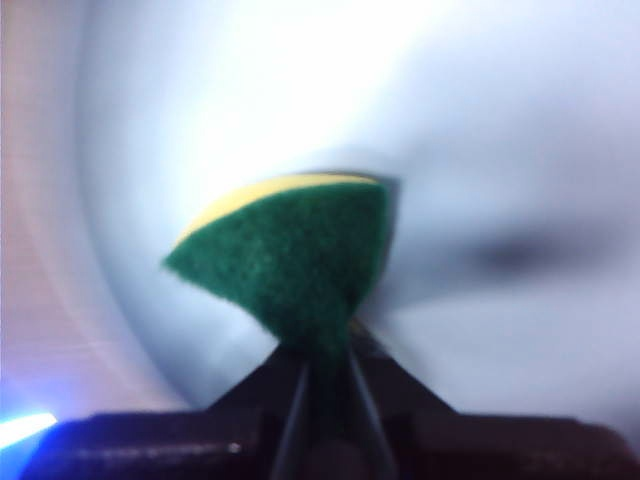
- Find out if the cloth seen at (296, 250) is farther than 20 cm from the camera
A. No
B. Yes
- A
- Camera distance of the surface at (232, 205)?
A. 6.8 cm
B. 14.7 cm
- B
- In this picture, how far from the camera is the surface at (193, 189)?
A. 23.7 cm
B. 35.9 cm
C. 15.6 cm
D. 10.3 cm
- C
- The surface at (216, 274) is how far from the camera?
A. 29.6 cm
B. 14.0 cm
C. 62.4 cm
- B
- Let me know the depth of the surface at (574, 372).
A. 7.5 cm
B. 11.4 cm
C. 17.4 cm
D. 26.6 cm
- C
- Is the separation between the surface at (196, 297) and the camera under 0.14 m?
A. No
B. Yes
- A
